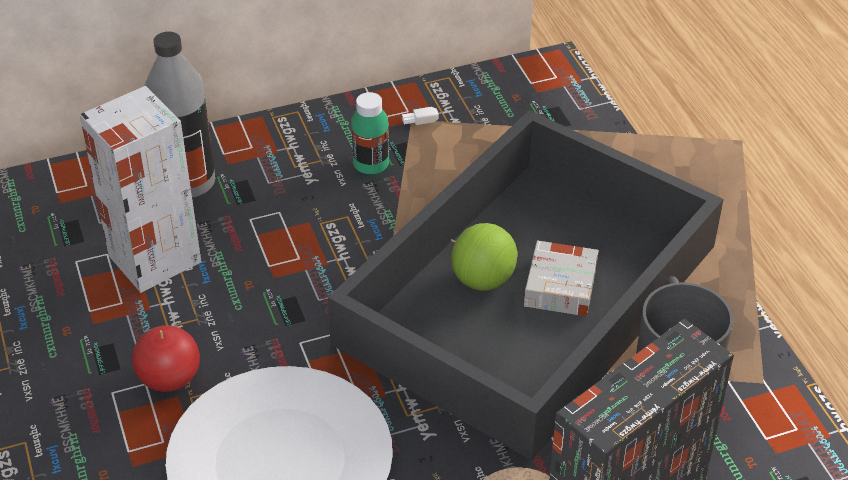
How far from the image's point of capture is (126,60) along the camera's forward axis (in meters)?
1.95

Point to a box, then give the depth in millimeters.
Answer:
(142,187), 1562 millimeters

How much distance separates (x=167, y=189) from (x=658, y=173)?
0.55m

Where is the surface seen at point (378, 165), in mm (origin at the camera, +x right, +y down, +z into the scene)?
(-55, -90, 1790)

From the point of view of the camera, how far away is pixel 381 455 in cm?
147.8

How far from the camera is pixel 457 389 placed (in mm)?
1498

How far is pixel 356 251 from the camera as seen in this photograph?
170.2 centimetres

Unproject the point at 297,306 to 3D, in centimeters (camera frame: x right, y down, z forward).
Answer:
(-14.0, 7.4, 164.0)

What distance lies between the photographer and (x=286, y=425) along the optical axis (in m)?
1.52

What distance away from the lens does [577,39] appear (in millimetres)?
3293

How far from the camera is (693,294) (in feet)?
5.04

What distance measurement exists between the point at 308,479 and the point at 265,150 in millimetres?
505

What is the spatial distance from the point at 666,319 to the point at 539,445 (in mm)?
201

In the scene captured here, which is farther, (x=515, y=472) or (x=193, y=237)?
(x=193, y=237)

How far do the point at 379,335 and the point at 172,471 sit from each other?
0.25 m

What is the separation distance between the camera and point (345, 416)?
4.981 ft

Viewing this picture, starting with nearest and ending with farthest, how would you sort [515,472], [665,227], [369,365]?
[515,472] < [369,365] < [665,227]

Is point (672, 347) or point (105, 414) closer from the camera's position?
point (672, 347)
